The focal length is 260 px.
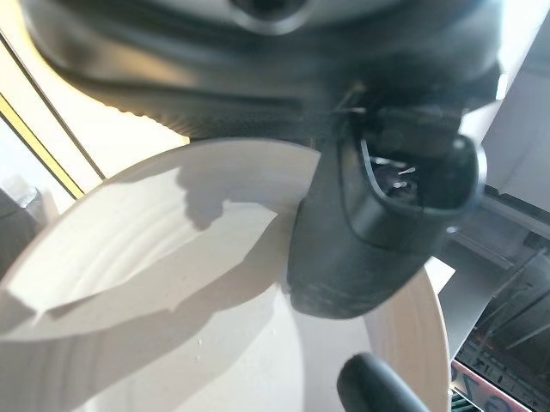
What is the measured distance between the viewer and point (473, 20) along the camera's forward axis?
0.04 m

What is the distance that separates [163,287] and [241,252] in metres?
0.03

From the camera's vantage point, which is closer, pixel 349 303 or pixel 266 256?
pixel 349 303

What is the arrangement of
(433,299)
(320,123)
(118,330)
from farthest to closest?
1. (433,299)
2. (118,330)
3. (320,123)

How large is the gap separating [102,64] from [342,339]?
0.445 feet

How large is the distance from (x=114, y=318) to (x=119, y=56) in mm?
83

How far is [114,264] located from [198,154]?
4.7 cm

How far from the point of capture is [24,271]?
72mm

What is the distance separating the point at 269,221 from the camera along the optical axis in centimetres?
11.1

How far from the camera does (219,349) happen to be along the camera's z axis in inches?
4.24

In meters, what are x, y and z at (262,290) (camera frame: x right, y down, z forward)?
(-0.010, 0.033, 0.117)

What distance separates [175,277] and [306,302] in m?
0.05

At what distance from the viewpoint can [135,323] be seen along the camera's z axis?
9.4cm

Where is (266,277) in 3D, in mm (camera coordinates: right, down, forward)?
(-8, 27, 116)

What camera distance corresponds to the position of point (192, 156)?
82 millimetres

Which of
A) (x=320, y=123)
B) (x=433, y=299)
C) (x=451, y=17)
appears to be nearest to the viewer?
(x=451, y=17)

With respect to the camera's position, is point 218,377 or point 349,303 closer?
point 349,303

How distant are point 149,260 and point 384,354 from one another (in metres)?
0.12

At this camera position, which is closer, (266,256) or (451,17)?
(451,17)

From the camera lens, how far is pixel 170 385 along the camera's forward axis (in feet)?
0.32

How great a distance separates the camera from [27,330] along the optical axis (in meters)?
0.07

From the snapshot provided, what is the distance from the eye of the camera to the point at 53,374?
7.8 cm

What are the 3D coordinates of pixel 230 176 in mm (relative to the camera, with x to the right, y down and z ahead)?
(-19, -14, 91)
